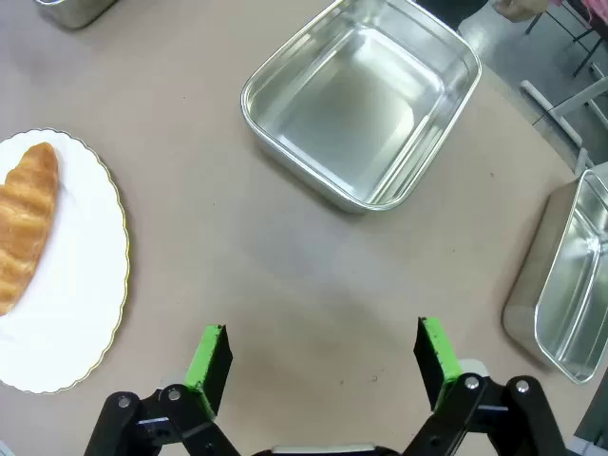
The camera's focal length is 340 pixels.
Query: Tell me if pixel 579,308 is nearer to the camera than 10 cm. True or false?
Result: false
Query: How far does pixel 89,104 sit from pixel 579,308?
Result: Roughly 52.1 cm.
Query: Estimate how far from the lens pixel 570,71 is.
Result: Somewhere near 142.2 cm.
Query: How far off is pixel 574,62 from whoever took this picture?
Result: Maybe 144.4 cm.
Query: From the camera, how far is pixel 89,104?
Result: I'd estimate 24.5 cm.
Query: Who's closer to the camera, pixel 111,237 or pixel 592,283?
Result: Pixel 111,237 is in front.
Query: Estimate how far from the lens pixel 374,438 is.
Result: The camera is 23.8 cm from pixel 374,438.
